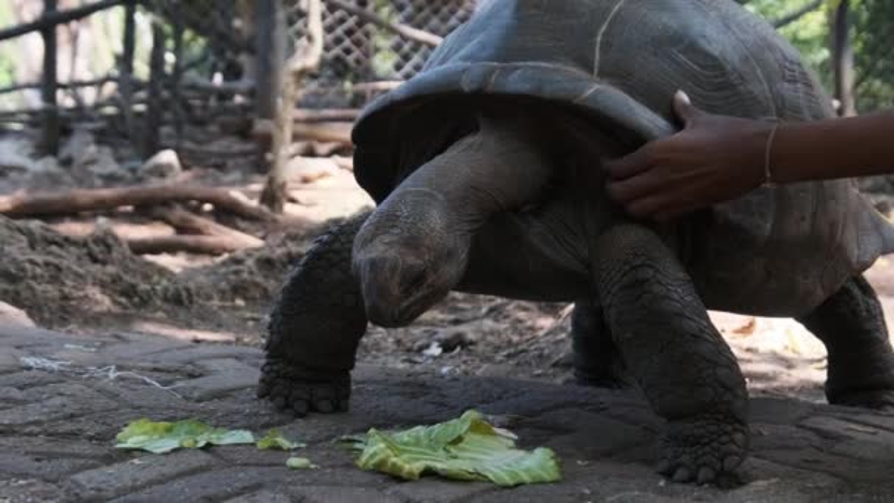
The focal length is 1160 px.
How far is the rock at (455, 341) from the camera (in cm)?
502.3
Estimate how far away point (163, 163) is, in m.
8.859
